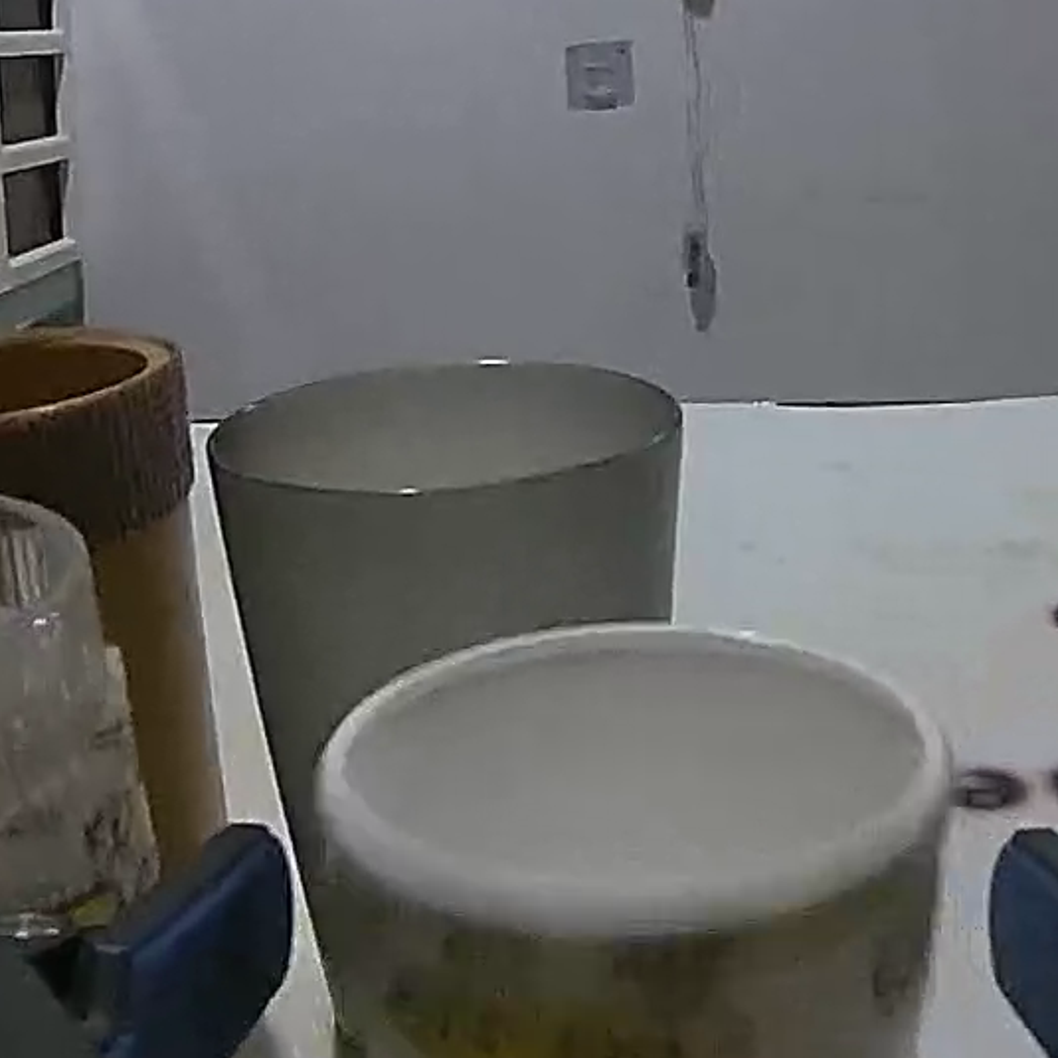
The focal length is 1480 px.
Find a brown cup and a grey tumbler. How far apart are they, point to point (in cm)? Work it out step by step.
Brown cup: at (68, 418), depth ≈ 21.9 cm
Grey tumbler: at (398, 517), depth ≈ 20.3 cm
Gap in the image plane ≈ 5.8 cm
Depth gap = 21.9 - 20.3 = 1.6 cm
Total distance = √(gap in the image plane² + depth gap²) = √(5.8² + 1.6²) = 6.0 cm
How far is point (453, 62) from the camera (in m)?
1.19
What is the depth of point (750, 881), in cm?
12.4
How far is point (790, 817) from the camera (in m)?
0.14
